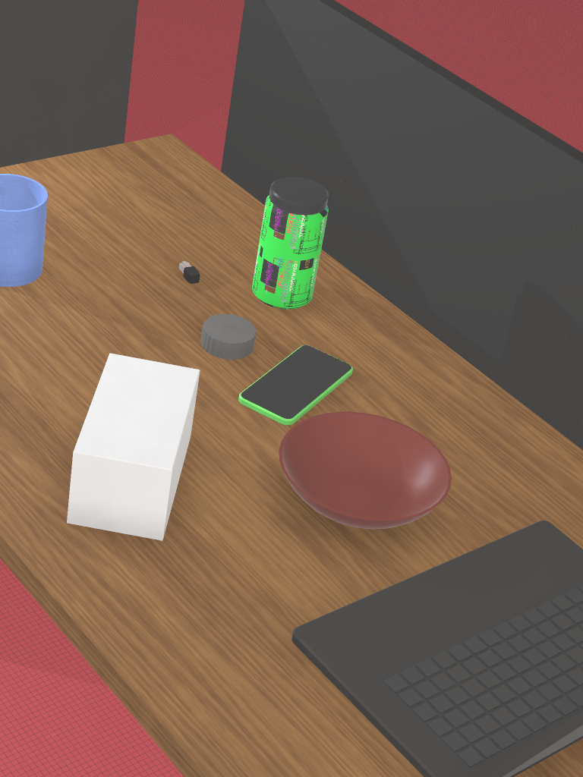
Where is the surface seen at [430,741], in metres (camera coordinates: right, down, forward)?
(0.115, 0.293, 1.317)

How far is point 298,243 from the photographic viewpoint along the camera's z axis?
1.801 m

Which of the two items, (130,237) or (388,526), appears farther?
(130,237)

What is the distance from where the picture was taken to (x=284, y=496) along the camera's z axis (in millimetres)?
1572

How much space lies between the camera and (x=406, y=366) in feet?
5.898

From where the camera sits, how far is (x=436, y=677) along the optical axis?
4.522ft

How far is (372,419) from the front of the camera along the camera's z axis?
64.21 inches

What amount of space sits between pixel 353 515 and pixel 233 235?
59.3cm

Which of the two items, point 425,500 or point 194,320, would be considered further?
point 194,320

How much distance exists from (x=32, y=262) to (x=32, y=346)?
13.3 centimetres

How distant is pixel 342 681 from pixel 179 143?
1.014m

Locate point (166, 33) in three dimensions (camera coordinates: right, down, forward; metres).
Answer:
(-0.327, -0.932, 4.163)

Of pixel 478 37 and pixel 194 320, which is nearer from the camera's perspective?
pixel 194 320

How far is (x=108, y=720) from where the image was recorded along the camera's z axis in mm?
2192

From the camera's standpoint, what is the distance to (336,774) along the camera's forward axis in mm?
1289

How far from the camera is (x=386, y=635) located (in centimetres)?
141.3

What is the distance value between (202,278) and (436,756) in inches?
29.94
